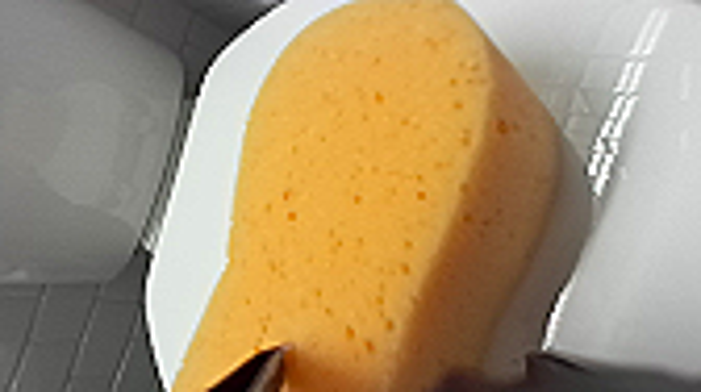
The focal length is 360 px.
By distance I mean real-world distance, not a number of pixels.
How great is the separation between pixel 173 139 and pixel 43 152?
0.114 m

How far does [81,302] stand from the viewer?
2.065ft

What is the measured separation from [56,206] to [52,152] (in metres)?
0.052

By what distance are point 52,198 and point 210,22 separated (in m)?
0.437

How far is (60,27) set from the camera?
33.0 centimetres

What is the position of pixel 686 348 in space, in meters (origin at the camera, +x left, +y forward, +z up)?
(-0.098, 0.102, -0.042)

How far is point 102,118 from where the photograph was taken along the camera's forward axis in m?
0.358

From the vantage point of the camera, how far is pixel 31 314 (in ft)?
1.913

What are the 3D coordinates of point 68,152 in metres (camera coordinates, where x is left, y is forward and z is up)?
(0.261, 0.347, 0.045)

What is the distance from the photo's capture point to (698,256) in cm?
10.6

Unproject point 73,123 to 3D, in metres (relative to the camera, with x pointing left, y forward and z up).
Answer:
(0.256, 0.346, 0.073)

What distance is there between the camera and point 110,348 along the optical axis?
0.688 m

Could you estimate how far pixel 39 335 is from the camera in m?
0.600

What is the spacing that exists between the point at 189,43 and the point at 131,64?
316mm

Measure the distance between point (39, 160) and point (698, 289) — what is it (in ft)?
1.485

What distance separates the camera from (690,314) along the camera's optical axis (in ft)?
0.339

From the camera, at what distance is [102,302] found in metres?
0.653

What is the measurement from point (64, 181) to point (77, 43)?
13.1cm
